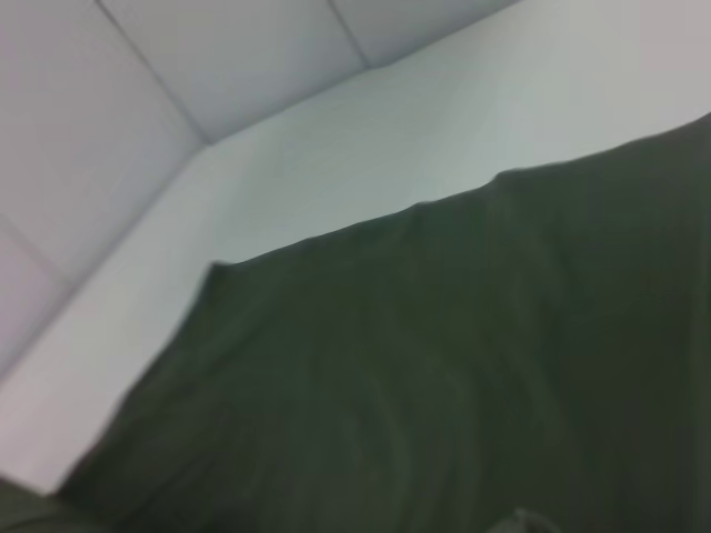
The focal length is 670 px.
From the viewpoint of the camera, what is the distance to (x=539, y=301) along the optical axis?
0.43 meters

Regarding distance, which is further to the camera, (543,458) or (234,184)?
(234,184)

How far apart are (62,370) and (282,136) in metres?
0.47

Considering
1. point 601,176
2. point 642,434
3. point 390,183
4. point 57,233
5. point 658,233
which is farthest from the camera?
point 57,233

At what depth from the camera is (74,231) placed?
1.03m

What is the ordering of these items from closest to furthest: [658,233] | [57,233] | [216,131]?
[658,233]
[57,233]
[216,131]

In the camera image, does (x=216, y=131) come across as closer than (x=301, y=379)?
No

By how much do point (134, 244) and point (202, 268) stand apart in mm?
299

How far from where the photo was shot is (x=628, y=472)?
1.005 feet

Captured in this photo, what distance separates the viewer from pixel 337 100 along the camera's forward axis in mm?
1031

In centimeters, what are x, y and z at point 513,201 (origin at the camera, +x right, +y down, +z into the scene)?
(11.9, -5.3, 52.8)

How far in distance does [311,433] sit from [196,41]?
0.84m

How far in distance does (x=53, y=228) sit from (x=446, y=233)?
68.8 cm

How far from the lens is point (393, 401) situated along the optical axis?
435 mm

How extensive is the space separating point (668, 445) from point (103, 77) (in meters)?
1.03

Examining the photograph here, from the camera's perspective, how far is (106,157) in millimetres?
1081

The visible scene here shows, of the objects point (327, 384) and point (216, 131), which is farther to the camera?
point (216, 131)

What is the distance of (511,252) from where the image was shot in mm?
482

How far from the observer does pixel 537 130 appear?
0.60 m

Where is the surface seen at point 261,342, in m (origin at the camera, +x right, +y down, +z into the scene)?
(-0.089, 0.065, 0.596)

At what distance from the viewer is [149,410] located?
0.62m

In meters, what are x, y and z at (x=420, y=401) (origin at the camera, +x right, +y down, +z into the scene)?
(0.037, 0.083, 0.421)

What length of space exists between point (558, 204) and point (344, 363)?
7.68 inches
